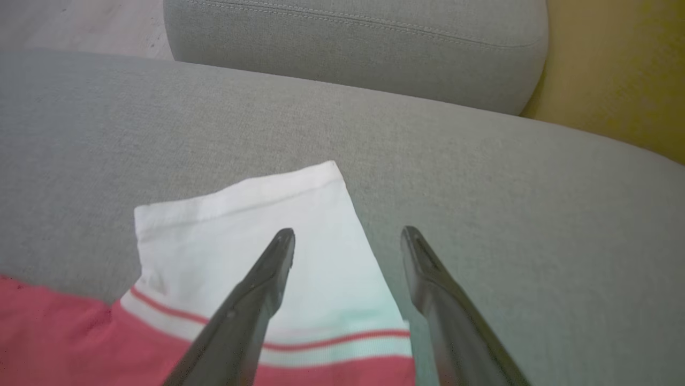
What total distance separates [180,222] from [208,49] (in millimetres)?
336

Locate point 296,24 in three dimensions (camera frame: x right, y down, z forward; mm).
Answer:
(-60, -247, 340)

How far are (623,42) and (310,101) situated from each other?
360 mm

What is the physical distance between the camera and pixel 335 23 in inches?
13.12

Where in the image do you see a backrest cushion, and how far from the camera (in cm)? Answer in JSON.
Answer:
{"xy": [352, 48], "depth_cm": 34.8}

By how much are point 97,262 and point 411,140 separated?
0.23m

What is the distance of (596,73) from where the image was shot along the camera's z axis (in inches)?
12.20

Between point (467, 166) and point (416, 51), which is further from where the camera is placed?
point (416, 51)

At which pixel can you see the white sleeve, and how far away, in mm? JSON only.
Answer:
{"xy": [235, 225], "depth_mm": 173}

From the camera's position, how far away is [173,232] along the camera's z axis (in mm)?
168

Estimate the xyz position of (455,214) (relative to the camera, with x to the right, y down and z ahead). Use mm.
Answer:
(79, 0, 184)

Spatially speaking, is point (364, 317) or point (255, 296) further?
point (364, 317)

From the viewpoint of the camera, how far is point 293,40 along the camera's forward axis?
0.35 meters

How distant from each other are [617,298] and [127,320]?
0.982 ft

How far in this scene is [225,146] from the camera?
19.9 centimetres

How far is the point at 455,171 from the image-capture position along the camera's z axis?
0.20 m

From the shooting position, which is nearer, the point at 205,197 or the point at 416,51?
the point at 205,197

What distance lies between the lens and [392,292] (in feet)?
0.53

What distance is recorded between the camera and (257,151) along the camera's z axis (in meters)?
0.20
